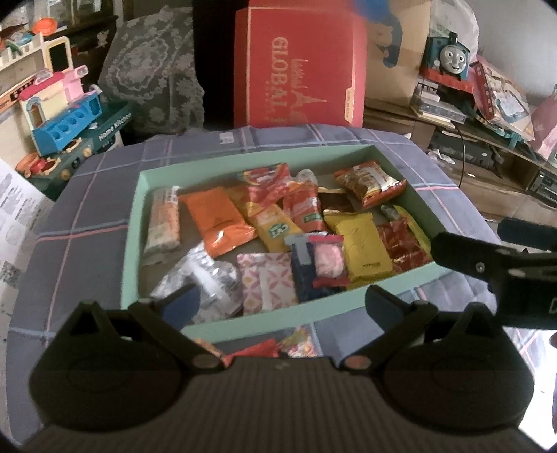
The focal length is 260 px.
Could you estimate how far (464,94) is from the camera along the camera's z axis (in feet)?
2.278

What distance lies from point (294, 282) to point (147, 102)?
3.153 ft

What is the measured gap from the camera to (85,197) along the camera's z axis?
0.373 meters

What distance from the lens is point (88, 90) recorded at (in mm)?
694

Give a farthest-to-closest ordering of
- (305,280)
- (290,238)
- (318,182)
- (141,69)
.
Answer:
(141,69) > (318,182) > (290,238) > (305,280)

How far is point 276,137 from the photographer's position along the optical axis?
0.521 meters

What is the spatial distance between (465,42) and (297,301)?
0.941 metres

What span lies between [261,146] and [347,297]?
0.355m

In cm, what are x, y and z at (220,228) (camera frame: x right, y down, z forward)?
(-7.4, 0.7, 31.2)

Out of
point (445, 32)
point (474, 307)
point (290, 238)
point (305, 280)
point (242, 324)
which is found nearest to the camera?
point (474, 307)

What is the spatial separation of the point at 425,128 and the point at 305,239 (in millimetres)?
694

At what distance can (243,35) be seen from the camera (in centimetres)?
51.9

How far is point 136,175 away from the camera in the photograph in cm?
41.7

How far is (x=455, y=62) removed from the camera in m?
0.538

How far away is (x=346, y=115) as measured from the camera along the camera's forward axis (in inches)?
24.88

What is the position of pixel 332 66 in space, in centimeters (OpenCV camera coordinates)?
(13.2, -40.2, 56.7)

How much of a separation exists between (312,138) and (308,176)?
18.0cm

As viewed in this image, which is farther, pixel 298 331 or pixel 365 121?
pixel 365 121

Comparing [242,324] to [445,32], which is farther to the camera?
[445,32]

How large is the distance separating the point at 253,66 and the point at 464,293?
0.650 meters

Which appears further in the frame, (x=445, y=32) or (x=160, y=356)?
(x=445, y=32)

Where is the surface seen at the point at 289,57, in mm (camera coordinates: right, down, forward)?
(21, -413, 553)

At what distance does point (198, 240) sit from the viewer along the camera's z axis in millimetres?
311
